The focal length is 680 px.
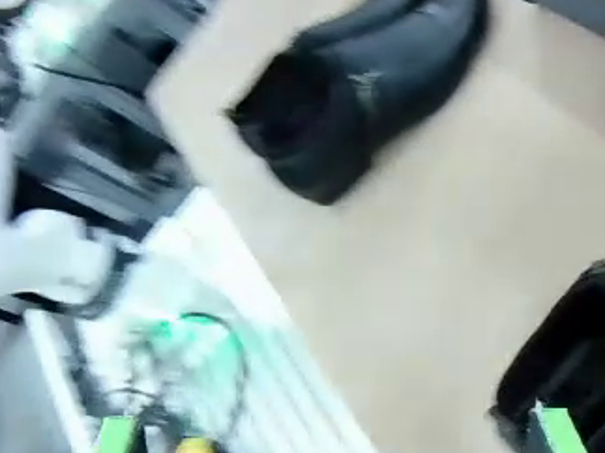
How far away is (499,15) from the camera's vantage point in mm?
614

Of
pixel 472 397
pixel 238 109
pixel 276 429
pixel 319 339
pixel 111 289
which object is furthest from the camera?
pixel 111 289

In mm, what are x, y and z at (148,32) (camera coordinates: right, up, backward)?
(-429, 543, -1814)

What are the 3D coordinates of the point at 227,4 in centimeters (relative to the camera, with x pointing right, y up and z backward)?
(-11.1, 32.7, -96.0)

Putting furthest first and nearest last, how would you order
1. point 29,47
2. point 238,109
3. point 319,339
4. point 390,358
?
1. point 29,47
2. point 238,109
3. point 319,339
4. point 390,358

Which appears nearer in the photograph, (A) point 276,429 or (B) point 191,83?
(A) point 276,429

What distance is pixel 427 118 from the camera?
62.4cm

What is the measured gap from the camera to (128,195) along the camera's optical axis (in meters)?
2.097

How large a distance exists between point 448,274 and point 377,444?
0.490 feet

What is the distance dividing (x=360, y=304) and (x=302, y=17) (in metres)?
0.405

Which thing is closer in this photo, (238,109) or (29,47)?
(238,109)

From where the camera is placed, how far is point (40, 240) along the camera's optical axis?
0.798 m

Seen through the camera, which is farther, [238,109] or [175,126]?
[175,126]

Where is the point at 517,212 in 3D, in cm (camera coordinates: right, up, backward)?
(17.1, 1.2, -52.2)

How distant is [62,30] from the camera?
1.807 metres

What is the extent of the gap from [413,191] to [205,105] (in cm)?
37.8

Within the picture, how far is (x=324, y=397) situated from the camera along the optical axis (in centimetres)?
75.7

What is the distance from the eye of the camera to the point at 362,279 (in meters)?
0.596

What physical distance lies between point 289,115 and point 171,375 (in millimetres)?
453

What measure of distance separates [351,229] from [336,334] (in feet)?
0.331

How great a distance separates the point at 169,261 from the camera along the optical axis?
0.946 metres

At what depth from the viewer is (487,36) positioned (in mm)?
613

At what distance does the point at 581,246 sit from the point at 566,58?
0.578 feet
